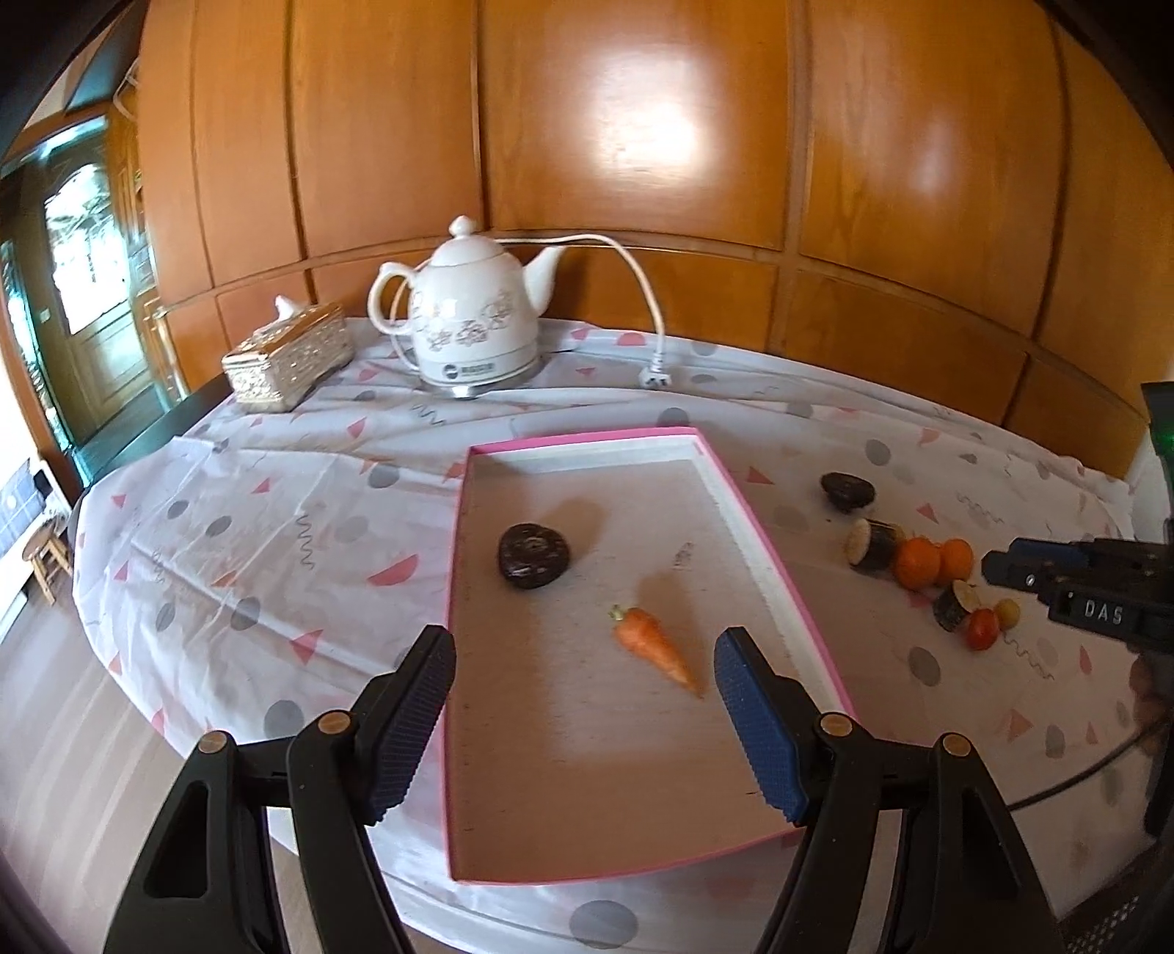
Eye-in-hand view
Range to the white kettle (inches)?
16.7 inches
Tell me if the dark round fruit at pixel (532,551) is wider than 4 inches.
no
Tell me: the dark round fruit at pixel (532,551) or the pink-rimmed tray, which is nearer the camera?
the pink-rimmed tray
